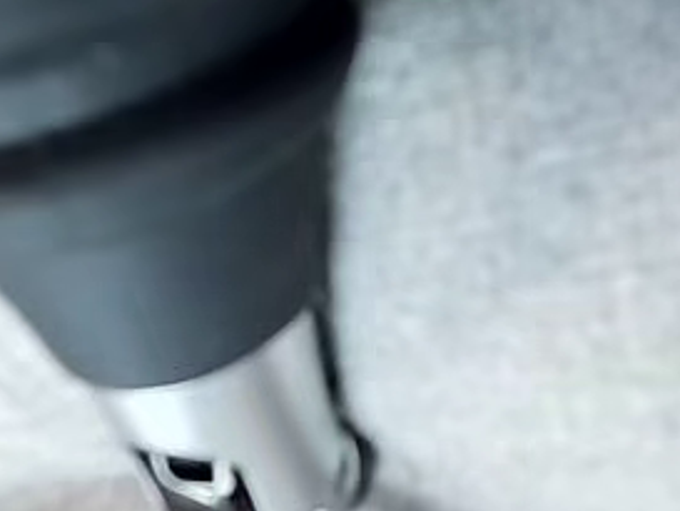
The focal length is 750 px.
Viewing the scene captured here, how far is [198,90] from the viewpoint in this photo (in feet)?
0.316

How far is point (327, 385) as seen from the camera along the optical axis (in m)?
0.104

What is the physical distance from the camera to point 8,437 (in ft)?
0.362

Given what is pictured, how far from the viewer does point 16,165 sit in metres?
0.098

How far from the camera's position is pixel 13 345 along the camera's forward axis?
106 mm

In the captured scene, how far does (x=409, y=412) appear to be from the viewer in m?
0.103

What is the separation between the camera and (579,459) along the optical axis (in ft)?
0.354

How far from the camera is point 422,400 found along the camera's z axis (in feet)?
0.337

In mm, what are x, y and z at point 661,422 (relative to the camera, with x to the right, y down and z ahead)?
(47, 24, 108)

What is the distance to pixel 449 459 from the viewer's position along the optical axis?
104 mm
